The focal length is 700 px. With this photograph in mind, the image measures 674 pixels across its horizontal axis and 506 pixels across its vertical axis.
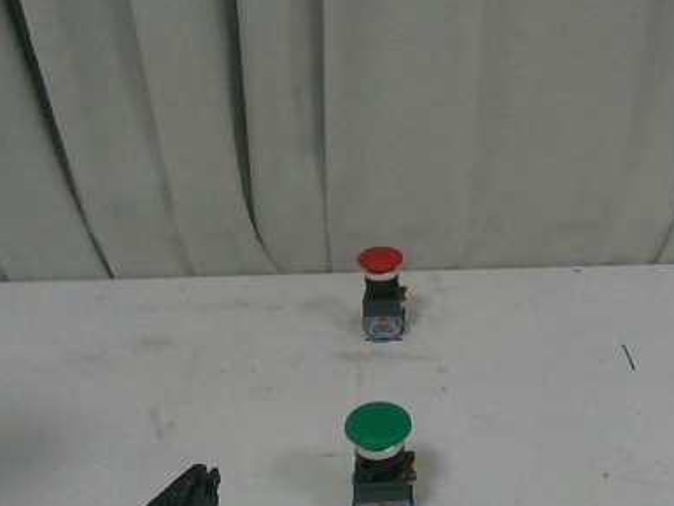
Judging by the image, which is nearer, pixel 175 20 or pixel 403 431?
pixel 403 431

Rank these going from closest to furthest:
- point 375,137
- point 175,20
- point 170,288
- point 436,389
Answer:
1. point 436,389
2. point 175,20
3. point 375,137
4. point 170,288

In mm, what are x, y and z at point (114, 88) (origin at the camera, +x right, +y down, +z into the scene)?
(-185, -137, 623)

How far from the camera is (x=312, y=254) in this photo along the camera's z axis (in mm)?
707

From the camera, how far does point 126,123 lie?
0.640m

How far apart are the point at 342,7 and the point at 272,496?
1.221ft

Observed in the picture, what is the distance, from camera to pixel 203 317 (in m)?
0.660

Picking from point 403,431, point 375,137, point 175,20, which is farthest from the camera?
point 375,137

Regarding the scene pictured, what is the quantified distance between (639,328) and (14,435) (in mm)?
509

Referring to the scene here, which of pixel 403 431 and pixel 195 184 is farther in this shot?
pixel 195 184

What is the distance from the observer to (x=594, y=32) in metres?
0.560

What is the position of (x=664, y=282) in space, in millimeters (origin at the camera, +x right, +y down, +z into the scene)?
(319, 28, 648)

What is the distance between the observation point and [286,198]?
66.8 cm

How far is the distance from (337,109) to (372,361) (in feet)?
0.712

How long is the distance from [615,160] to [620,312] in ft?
0.455

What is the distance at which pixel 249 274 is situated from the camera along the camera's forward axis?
2.382ft

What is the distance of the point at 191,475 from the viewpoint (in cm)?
9.3

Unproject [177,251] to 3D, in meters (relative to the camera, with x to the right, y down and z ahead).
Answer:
(-0.156, 0.000, 0.716)

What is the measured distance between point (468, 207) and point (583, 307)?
0.143m

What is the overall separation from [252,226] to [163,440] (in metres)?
0.244

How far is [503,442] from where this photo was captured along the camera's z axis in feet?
1.549

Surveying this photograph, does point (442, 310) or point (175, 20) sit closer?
point (175, 20)

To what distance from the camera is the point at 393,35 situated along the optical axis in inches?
22.76
